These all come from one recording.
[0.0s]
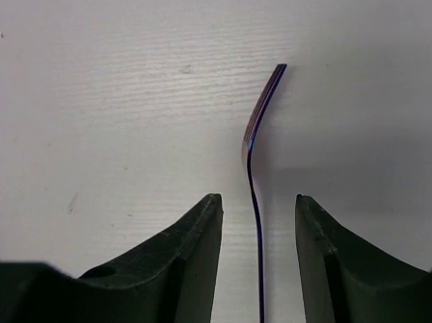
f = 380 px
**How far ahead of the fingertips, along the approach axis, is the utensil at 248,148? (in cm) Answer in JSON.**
{"answer_cm": 4.1}

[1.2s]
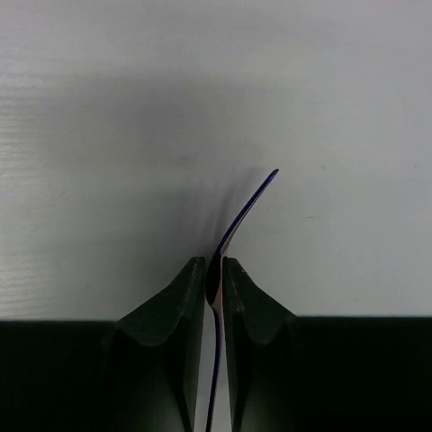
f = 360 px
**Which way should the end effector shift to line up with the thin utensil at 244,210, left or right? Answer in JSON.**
{"answer": "right"}

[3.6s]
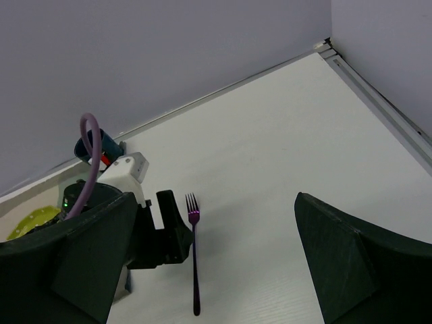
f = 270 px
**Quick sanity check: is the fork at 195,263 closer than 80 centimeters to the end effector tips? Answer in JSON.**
{"answer": true}

